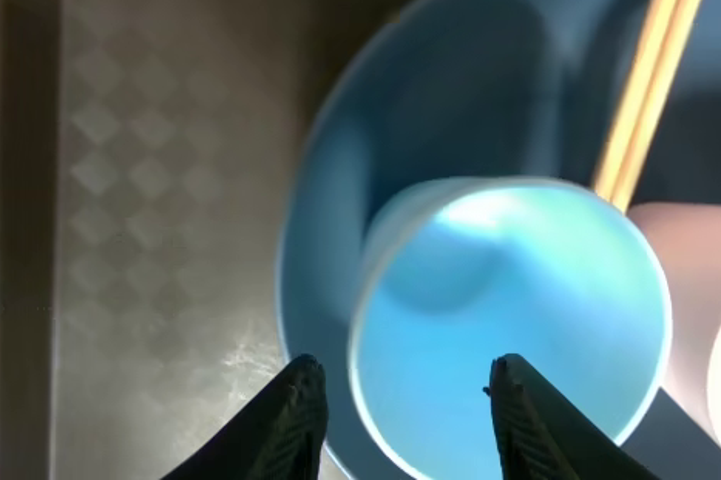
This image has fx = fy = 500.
Operator: Looking at this frame, should the TCP go left to align with the light blue cup @ (x=507, y=309)?
(A) No
(B) Yes
Robot: A
Operator: What's the z-distance of the light blue cup @ (x=507, y=309) from the camera?
(A) 7 inches
(B) 2 inches
(C) 4 inches
Robot: A
